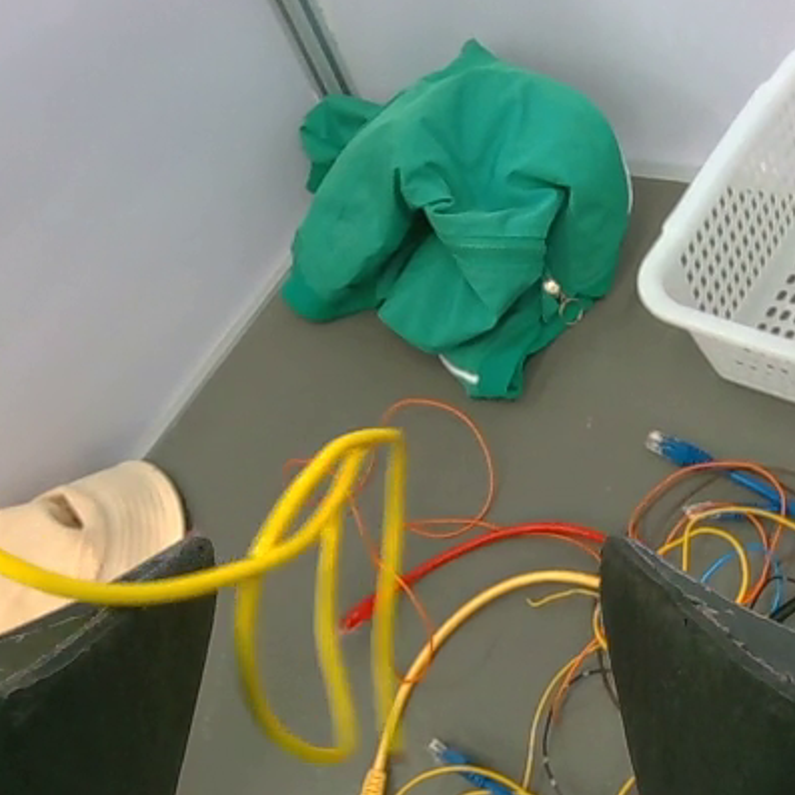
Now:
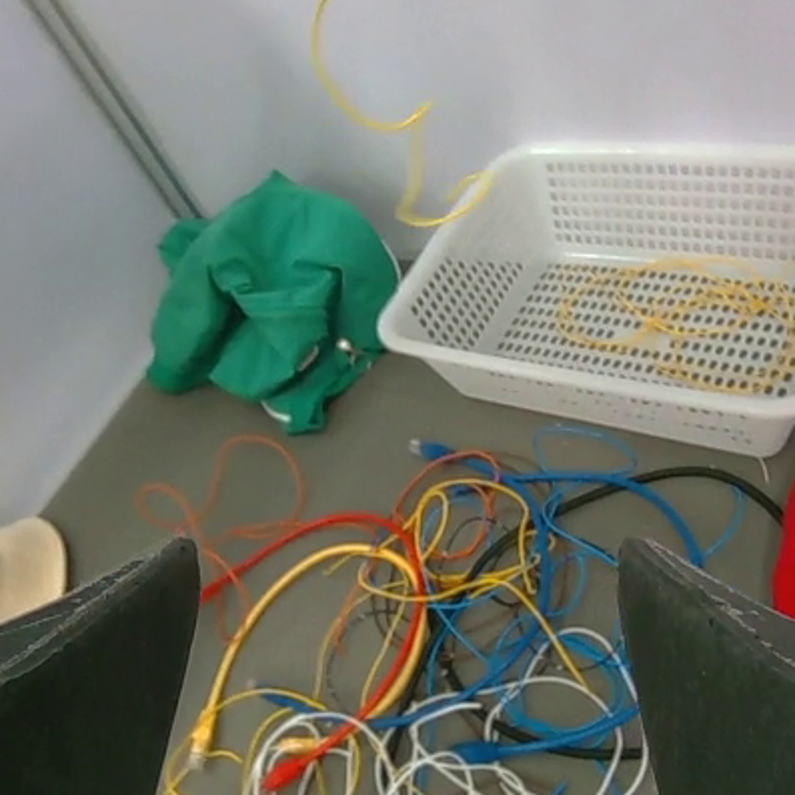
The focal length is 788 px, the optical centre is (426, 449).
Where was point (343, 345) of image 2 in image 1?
[550, 287]
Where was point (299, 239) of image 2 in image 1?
[516, 141]
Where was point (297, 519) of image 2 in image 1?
[488, 519]
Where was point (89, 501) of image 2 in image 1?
[208, 451]
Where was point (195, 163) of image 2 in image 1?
[353, 21]
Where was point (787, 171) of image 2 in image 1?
out of view
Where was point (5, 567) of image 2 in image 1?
[113, 530]
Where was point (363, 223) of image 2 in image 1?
[603, 125]
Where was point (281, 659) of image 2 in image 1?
[476, 718]
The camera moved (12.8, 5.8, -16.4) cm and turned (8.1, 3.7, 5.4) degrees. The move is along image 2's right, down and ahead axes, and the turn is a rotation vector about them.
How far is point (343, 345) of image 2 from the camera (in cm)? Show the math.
In image 1: (550, 287)
Lens distortion: small
Corrected for the turn = (550, 287) rotated by (-8.1, -3.7, -5.4) degrees = (486, 393)
Shift in x = 486 − 343 = 143 px
Pixels from centre = 486 − 426 = 60 px
Depth = (focal length × move right − pixels from centre × move ahead) ÷ shift = (788 × 12.8 − 60 × (-16.4)) ÷ 143 = (10086.4 − (-984)) ÷ 143 = 11070.4 ÷ 143 = 77.4 cm
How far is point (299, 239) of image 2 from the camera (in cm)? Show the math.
In image 1: (516, 141)
Lens distortion: small
Corrected for the turn = (516, 141) rotated by (-8.1, -3.7, -5.4) degrees = (439, 260)
Shift in x = 439 − 299 = 140 px
Pixels from centre = 439 − 426 = 13 px
Depth = (focal length × move right − pixels from centre × move ahead) ÷ shift = (788 × 12.8 − 13 × (-16.4)) ÷ 140 = (10086.4 − (-213.2)) ÷ 140 = 10299.6 ÷ 140 = 73.6 cm
